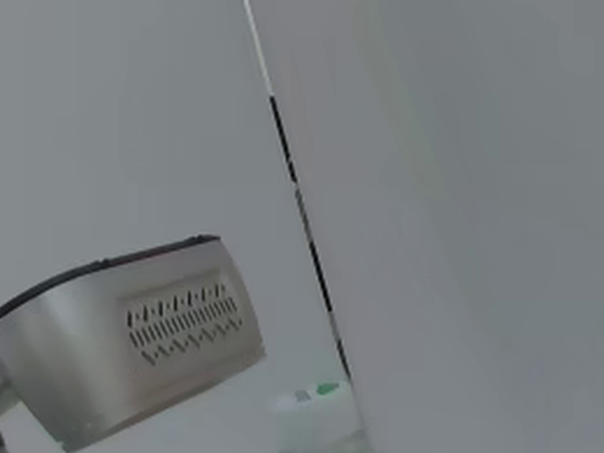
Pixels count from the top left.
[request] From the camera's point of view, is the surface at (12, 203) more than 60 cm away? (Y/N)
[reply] Y.
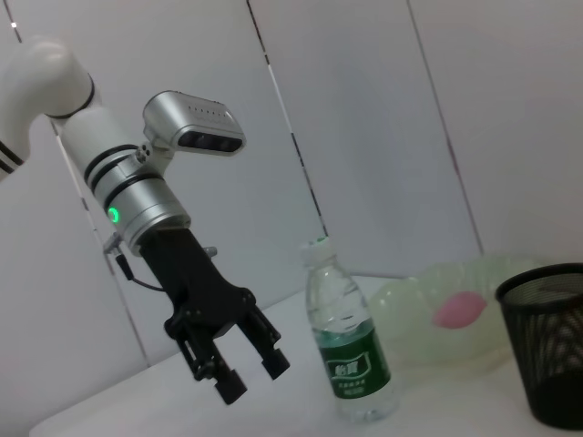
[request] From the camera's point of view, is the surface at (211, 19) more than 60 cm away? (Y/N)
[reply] Y.
